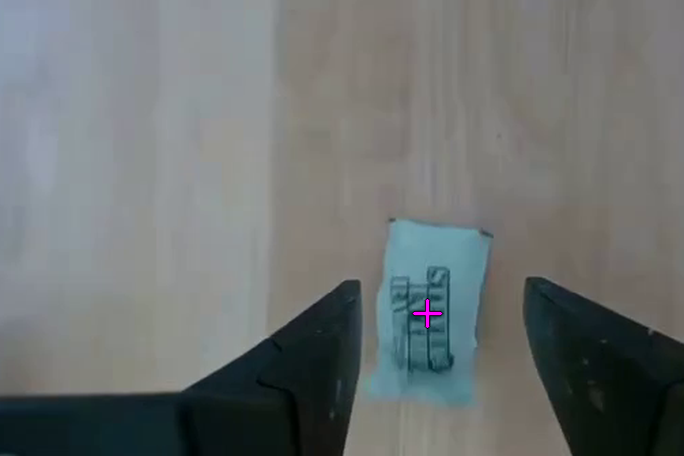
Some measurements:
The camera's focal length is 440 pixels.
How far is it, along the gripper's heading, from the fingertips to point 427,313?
Roughly 15 millimeters.
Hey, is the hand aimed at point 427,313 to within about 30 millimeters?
Yes.
